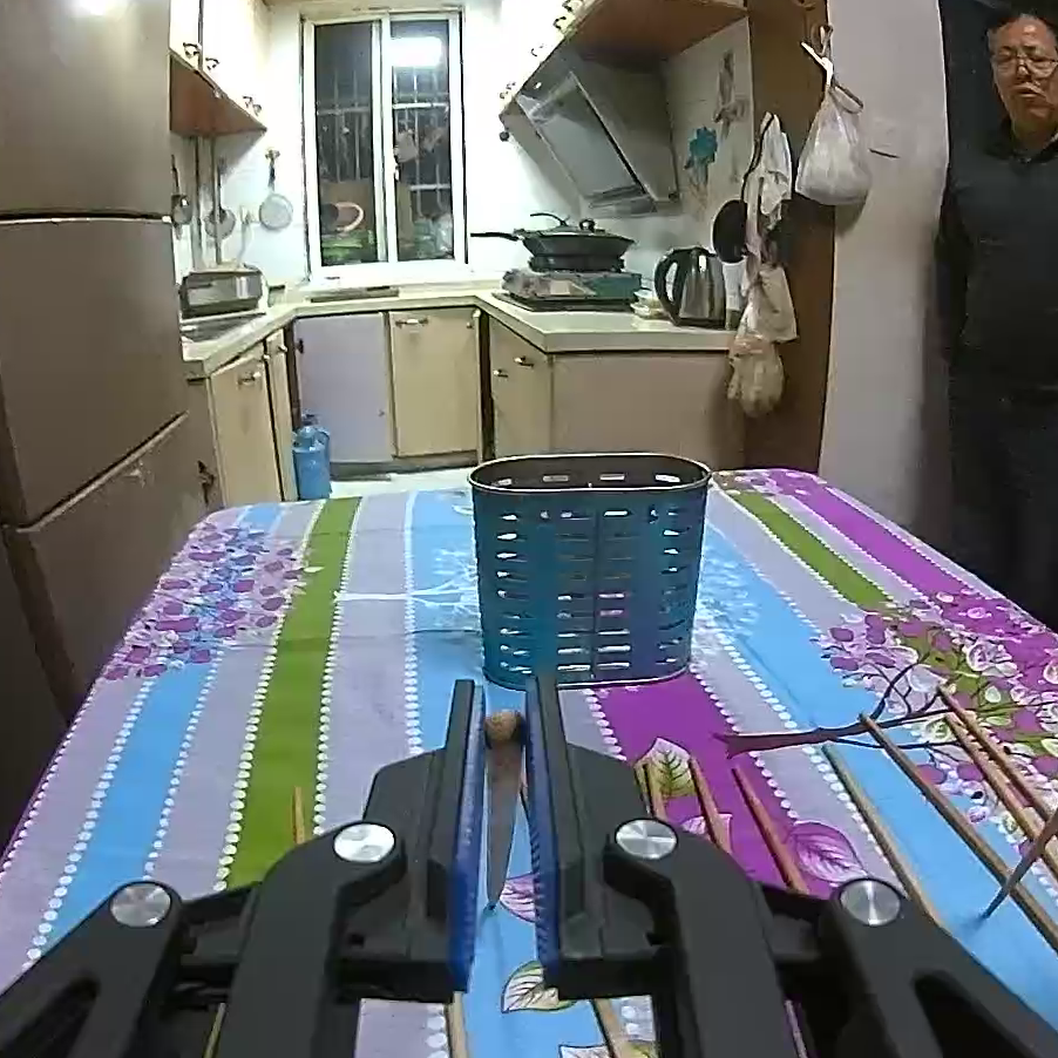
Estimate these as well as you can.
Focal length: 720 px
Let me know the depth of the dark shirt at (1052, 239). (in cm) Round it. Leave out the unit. 96
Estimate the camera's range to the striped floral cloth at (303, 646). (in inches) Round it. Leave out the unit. 21
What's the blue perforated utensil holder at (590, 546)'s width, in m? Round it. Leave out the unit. 0.14
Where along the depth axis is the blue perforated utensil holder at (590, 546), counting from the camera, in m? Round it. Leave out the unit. 0.44
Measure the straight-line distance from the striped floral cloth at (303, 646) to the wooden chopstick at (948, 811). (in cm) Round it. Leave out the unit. 46
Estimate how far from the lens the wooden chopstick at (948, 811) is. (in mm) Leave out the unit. 327
